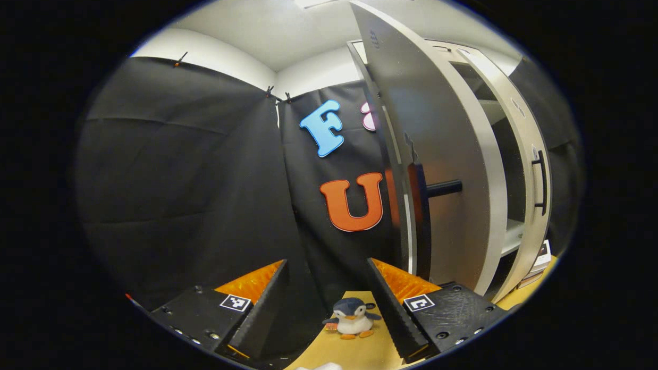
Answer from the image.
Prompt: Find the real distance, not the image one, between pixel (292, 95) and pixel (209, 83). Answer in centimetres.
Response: My estimate is 64 cm.

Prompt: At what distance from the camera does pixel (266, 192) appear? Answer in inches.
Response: Estimated at 32 in.

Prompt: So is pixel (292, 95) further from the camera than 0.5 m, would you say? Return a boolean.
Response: True

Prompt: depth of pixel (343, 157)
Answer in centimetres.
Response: It's roughly 95 cm from the lens.

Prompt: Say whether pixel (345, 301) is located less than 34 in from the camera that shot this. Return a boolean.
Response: True

